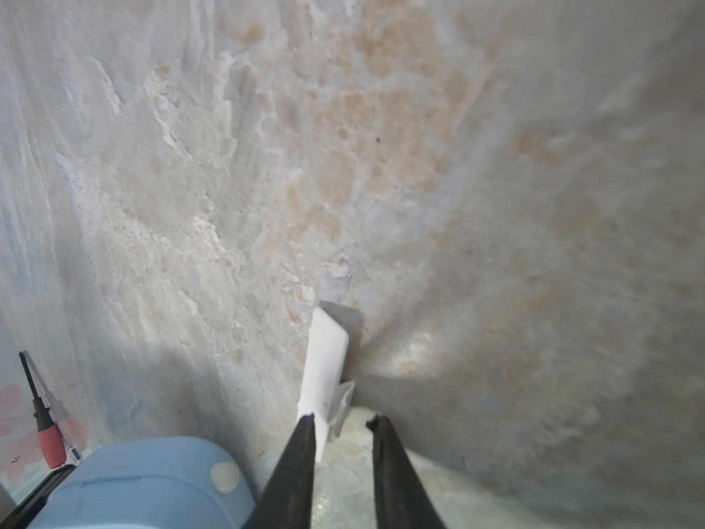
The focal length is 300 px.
The point at [390, 18] is at a depth of 6.6 cm.
Of the point at [558, 250] and the point at [307, 224], the one farther from the camera is the point at [307, 224].
The camera is separated from the point at [320, 305] by 10.0 cm.
From the lens, the point at [568, 298] is about 6.4 cm away.
The 3D distance between the point at [307, 224] and the point at [320, 305] comes to 2.6 cm.
The distance between the camera and the point at [302, 150] comes out to 8.7 cm.
The distance from the camera to the point at [548, 480] is 7.6 cm.
